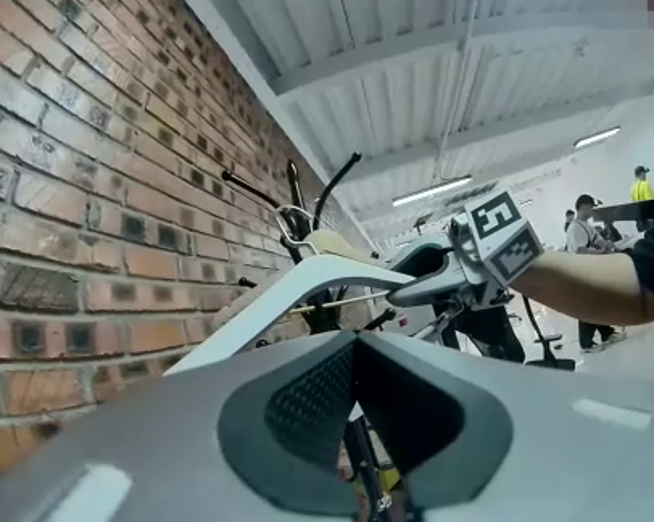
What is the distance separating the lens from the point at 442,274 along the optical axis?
277mm

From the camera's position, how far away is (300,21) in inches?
40.07

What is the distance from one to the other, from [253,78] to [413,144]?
7.118ft

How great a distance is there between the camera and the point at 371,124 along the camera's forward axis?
2114 millimetres

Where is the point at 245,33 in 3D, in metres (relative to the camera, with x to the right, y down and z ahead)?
(-0.523, -1.287, 1.011)

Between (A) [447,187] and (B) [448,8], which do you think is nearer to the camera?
(B) [448,8]

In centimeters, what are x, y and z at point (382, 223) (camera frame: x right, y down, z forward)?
(86.5, -58.0, 369.2)

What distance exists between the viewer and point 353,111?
1906 mm

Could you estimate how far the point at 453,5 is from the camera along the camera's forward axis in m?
0.910

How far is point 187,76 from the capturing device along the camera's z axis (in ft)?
1.817

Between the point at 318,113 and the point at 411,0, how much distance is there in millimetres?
1157

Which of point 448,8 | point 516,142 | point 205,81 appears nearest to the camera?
point 205,81

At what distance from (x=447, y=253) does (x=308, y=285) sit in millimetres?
183

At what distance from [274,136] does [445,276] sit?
122.4 cm

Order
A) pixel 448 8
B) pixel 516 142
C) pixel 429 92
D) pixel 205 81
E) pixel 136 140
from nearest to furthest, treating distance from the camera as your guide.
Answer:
pixel 136 140 < pixel 205 81 < pixel 448 8 < pixel 429 92 < pixel 516 142

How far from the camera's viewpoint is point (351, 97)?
1725 mm

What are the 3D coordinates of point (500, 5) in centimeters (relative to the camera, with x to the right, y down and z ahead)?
(118.2, -172.0, 84.1)

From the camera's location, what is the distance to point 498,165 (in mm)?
3112

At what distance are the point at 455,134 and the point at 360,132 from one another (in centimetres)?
128.2

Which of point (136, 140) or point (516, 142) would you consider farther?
point (516, 142)

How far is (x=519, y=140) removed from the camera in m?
2.579

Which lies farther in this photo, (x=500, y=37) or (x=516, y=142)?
(x=516, y=142)

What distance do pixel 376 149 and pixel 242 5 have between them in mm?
2015
